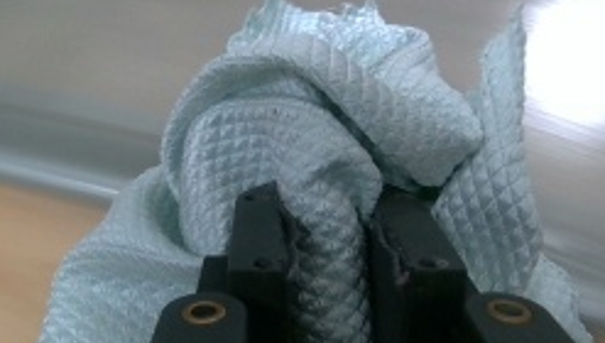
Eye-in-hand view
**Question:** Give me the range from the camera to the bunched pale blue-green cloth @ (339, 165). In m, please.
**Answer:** 0.090

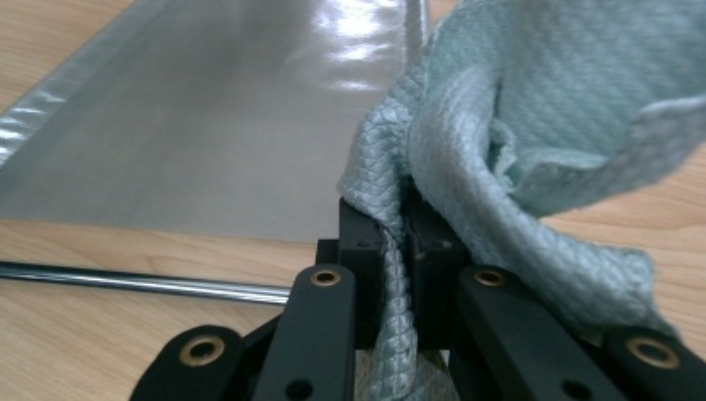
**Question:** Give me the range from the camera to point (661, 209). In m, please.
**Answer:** 0.182

